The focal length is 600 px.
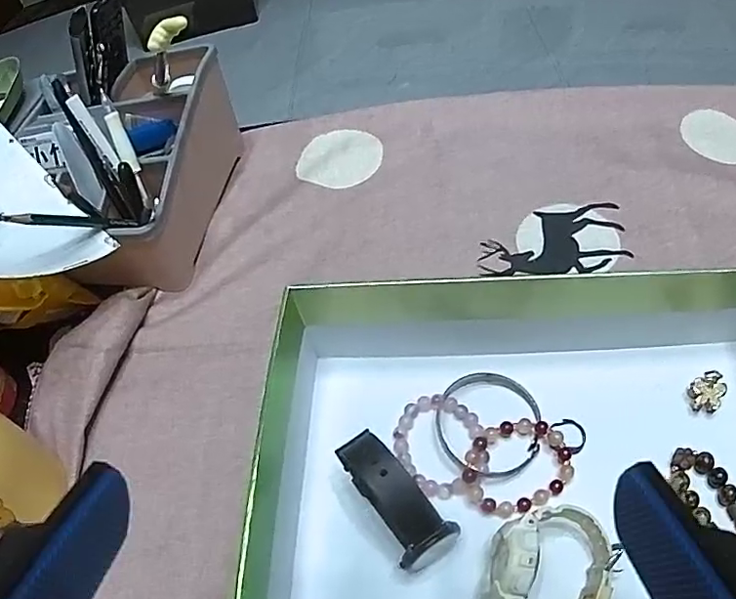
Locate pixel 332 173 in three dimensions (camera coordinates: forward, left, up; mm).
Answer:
(467, 28, 100)

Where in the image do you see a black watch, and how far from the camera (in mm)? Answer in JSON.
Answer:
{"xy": [394, 502], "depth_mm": 259}

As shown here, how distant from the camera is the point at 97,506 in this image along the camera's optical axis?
0.095 meters

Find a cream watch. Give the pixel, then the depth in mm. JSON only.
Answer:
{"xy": [551, 580], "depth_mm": 268}

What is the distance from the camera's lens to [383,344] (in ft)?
1.137

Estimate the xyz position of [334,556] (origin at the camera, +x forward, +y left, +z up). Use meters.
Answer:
(0.293, 0.018, -0.134)

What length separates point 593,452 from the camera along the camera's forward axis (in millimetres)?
306

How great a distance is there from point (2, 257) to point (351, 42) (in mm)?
1305

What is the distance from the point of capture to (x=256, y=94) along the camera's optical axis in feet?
4.463

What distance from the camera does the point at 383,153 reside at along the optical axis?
1.552 ft

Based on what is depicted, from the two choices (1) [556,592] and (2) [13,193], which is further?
(2) [13,193]

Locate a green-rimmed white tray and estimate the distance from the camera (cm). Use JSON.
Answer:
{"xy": [272, 419], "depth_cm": 28.0}

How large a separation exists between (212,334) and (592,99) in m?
0.370

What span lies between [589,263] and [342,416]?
0.628ft

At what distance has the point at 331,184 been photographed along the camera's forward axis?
0.460 m

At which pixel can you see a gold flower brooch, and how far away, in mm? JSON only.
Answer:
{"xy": [704, 390], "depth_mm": 300}

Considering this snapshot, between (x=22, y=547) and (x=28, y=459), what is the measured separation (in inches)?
10.85

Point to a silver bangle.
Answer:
[487, 424]

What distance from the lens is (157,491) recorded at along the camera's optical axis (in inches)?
12.95

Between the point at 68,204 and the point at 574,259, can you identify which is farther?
the point at 574,259

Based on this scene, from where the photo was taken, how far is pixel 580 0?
1455 mm

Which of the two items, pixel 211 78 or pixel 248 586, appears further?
pixel 211 78
